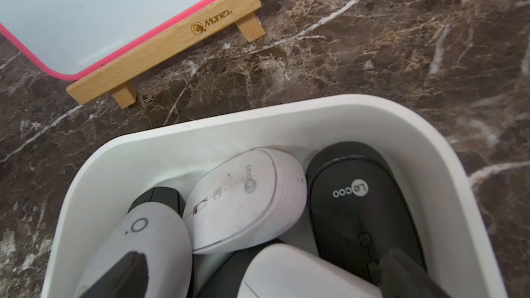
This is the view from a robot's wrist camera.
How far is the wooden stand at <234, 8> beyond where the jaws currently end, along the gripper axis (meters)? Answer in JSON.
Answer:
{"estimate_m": 0.167}
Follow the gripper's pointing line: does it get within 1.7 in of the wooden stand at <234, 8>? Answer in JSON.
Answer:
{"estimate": false}
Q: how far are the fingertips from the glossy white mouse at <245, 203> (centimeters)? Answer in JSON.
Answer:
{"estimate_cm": 6.3}
